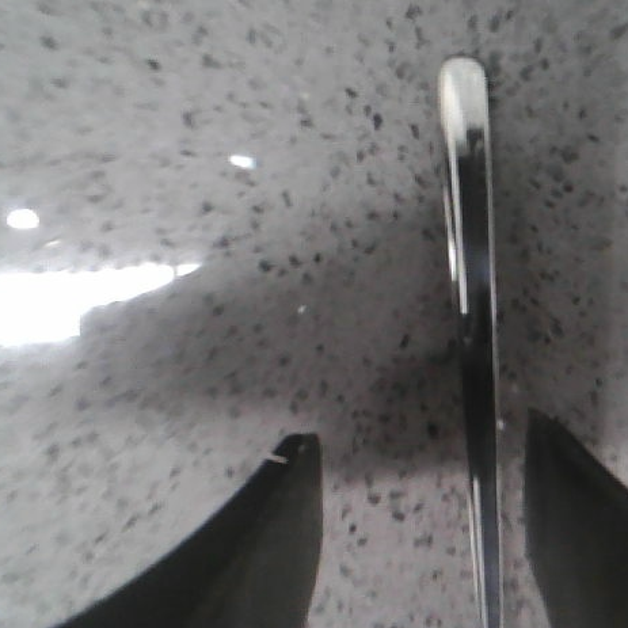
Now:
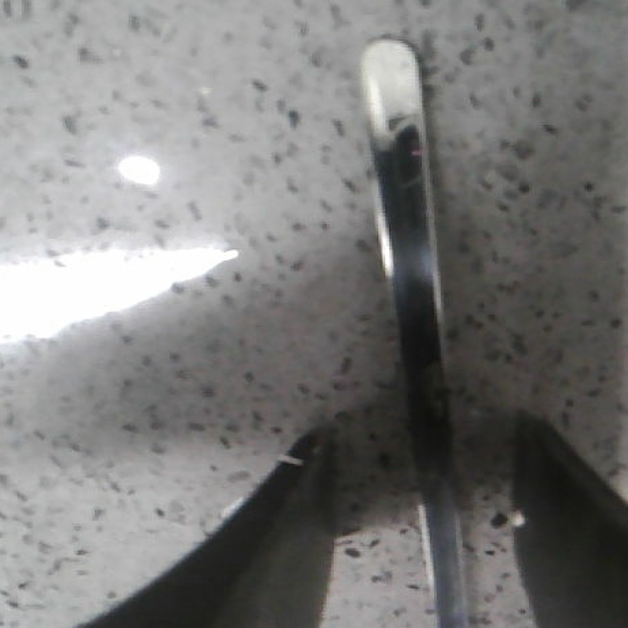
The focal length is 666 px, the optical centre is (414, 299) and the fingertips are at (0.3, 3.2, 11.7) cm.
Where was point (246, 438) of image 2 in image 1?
[313, 405]
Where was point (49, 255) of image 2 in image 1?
[157, 233]
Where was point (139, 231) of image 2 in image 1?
[237, 214]
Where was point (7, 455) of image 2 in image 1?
[100, 414]
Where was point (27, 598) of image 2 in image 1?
[101, 552]
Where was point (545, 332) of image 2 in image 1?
[580, 317]
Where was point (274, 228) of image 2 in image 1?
[353, 216]
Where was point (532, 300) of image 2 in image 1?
[570, 288]
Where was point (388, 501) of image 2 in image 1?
[433, 468]
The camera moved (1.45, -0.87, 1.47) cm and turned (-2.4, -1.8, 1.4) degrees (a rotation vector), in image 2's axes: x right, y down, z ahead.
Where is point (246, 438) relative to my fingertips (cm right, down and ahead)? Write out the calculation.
In image 1: (313, 405)
Lens distortion: small
Corrected for the turn = (313, 405) rotated by (2.4, 1.8, -1.4) degrees = (337, 378)
Parallax in x = 337 - 246 = 91 px
Pixels from centre = 337 - 414 = -77 px
Depth = (focal length · move right - pixels from centre · move ahead) / parallax = (666 · 1.45 - (-77) · 1.47) / 91 = (965.7 - (-113.19)) / 91 = 1078.89 / 91 = 11.9 cm
Right of the camera = (x - centre x) · depth / focal length = (246 - 414) · 11.9 / 666 = -3.0 cm
Down from the camera = (y - centre y) · depth / focal length = (438 - 299) · 11.9 / 666 = 2.5 cm
From the fingertips = (right, down, depth) - fingertips = (-3.0, 2.5, 11.9) - (0.3, 3.2, 11.7) = (-3.3, -0.7, 0.2) cm
Between the fingers? maybe
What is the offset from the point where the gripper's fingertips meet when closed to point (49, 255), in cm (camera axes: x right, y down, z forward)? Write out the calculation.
In image 1: (157, 233)
Lens distortion: small
Corrected for the turn = (157, 233) rotated by (2.4, 1.8, -1.4) degrees = (178, 212)
Parallax in x = 178 - 49 = 129 px
Pixels from centre = 178 - 414 = -236 px
Depth = (focal length · move right - pixels from centre · move ahead) / parallax = (666 · 1.45 - (-236) · 1.47) / 129 = (965.7 - (-346.92)) / 129 = 1312.62 / 129 = 10.2 cm
Right of the camera = (x - centre x) · depth / focal length = (49 - 414) · 10.2 / 666 = -5.6 cm
Down from the camera = (y - centre y) · depth / focal length = (255 - 299) · 10.2 / 666 = -0.7 cm
From the fingertips = (right, down, depth) - fingertips = (-5.6, -0.7, 10.2) - (0.3, 3.2, 11.7) = (-5.9, -3.9, -1.5) cm
Between the fingers? no
